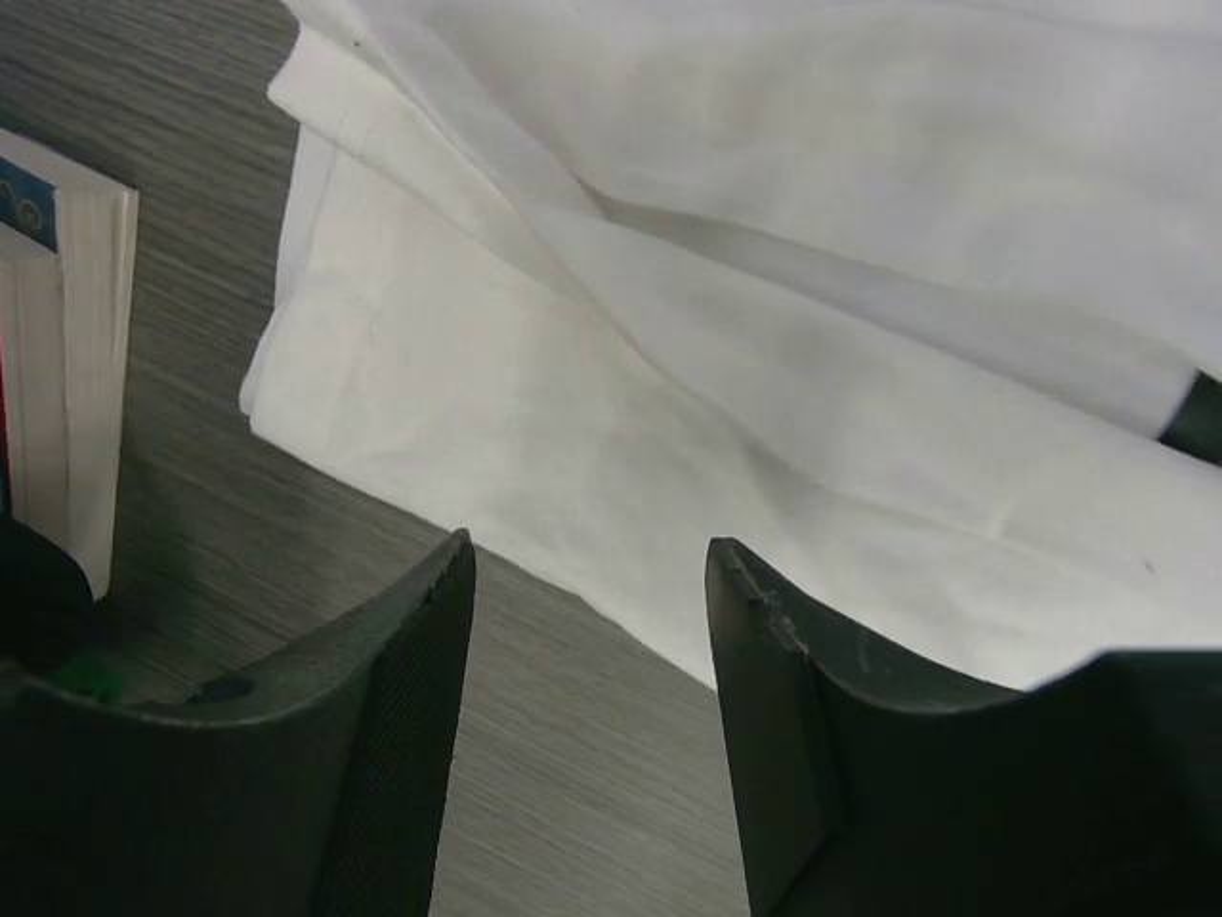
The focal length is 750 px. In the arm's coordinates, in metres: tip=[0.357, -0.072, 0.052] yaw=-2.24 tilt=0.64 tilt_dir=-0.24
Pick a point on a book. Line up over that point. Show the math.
Book: pixel (65, 214)
Spot straight below the gripper: (645, 490)
Error right in the picture ≈ -0.148 m
Error up in the picture ≈ 0.066 m
Picture right, in the arm's axes = (cos(yaw), sin(yaw)) = (cos(-2.24), sin(-2.24)) = (-0.620, -0.784)
Picture up, in the arm's axes = (-sin(yaw), cos(yaw)) = (0.784, -0.620)
Move = error right × picture right + error up × picture up = -0.148 × (-0.620, -0.784) + 0.066 × (0.784, -0.620) = (0.144, 0.075) m
Target = tip + move = (0.357, -0.072) + (0.144, 0.075) = (0.501, 0.003) m
Distance to move = √(0.144² + 0.075²) = 0.162 m
Already lined up (within 0.02 m)? 0.162 ≥ 0.02, so no
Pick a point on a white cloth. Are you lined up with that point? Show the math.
White cloth: pixel (837, 285)
Spot straight below the gripper: (645, 490)
Error right in the picture ≈ 0.042 m
Error up in the picture ≈ 0.051 m
Picture right, in the arm's axes = (cos(yaw), sin(yaw)) = (cos(-2.24), sin(-2.24)) = (-0.620, -0.784)
Picture up, in the arm's axes = (-sin(yaw), cos(yaw)) = (0.784, -0.620)
Move = error right × picture right + error up × picture up = 0.042 × (-0.620, -0.784) + 0.051 × (0.784, -0.620) = (0.014, -0.065) m
Target = tip + move = (0.357, -0.072) + (0.014, -0.065) = (0.371, -0.137) m
Distance to move = √(0.014² + (-0.065)²) = 0.066 m
Lined up (within 0.02 m)? 0.066 ≥ 0.02, so no
